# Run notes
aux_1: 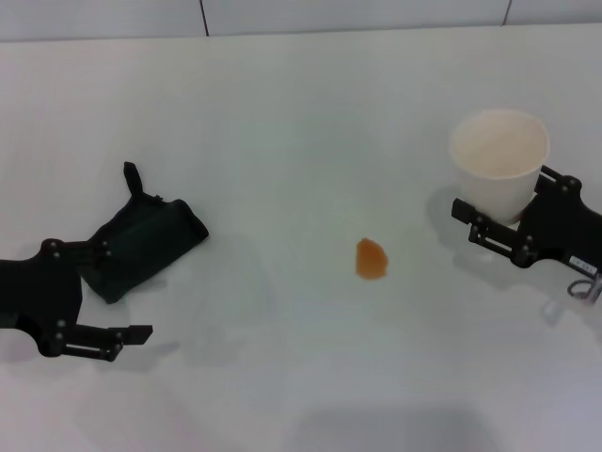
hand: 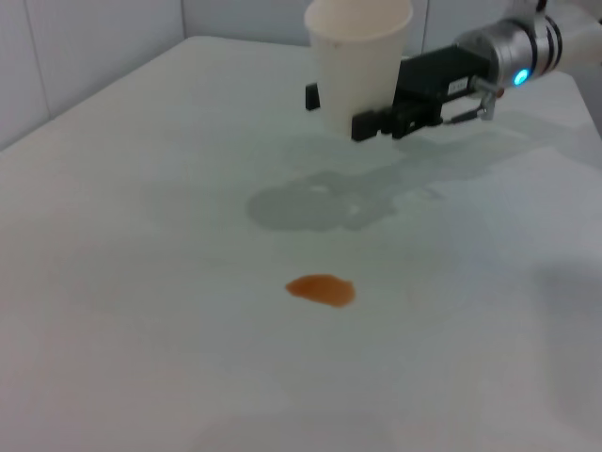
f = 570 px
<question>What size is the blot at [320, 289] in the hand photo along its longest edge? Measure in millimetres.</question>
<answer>Roughly 45mm.</answer>
